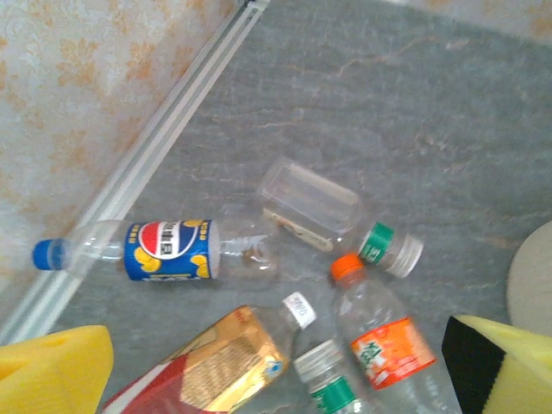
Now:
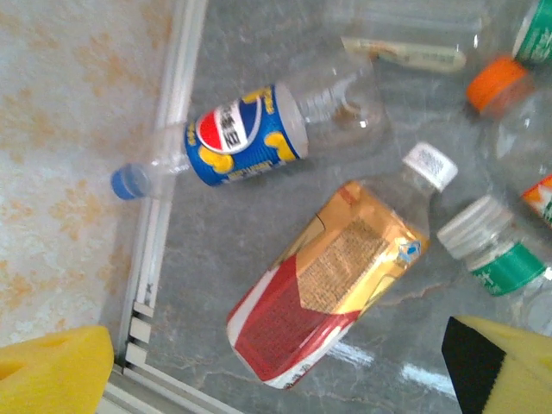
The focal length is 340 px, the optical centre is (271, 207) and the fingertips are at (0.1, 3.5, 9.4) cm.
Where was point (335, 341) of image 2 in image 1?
out of view
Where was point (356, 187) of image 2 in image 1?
[247, 311]
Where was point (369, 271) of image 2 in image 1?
[242, 378]
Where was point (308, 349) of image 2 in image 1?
out of view
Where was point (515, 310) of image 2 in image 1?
out of view
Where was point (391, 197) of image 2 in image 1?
[270, 324]
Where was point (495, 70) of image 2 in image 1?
[347, 258]
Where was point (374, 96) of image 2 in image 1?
[274, 251]
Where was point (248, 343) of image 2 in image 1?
out of view
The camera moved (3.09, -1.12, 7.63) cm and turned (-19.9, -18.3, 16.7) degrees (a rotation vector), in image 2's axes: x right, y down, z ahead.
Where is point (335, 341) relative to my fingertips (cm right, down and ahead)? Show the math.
Match in image 1: out of view, so can't triangulate
Estimated depth ≈ 21.2 cm
Right of the camera = (x − centre x) × depth / focal length = (335 − 271) × 21.2 / 340 = 4.0 cm
Down from the camera = (y − centre y) × depth / focal length = (341 − 207) × 21.2 / 340 = 8.4 cm
From the fingertips = (right, down, depth) − fingertips = (4.0, 8.4, 21.2) − (0.1, 3.5, 9.4) = (3.9, 4.9, 11.8) cm
Between the fingers? no
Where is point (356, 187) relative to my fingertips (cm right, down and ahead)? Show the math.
Match in image 1: (247, 311)
Lens distortion: small
Corrected for the turn = (247, 311) rotated by (19.9, 18.3, -16.7) degrees = (370, 178)
Disparity in x = 370 − 356 = 14 px
Pixels from centre = 370 − 271 = 99 px
Depth = (focal length × move right − pixels from centre × move ahead) / disparity = (340 × 3.09 − 99 × 7.63) / 14 = (1050.6 − 755.37) / 14 = 295.23 / 14 = 21.1 cm
Right of the camera = (x − centre x) × depth / focal length = (356 − 271) × 21.1 / 340 = 5.3 cm
Down from the camera = (y − centre y) × depth / focal length = (187 − 207) × 21.1 / 340 = -1.2 cm
From the fingertips = (right, down, depth) − fingertips = (5.3, -1.2, 21.1) − (0.1, 3.5, 9.4) = (5.2, -4.7, 11.7) cm
Between the fingers? no
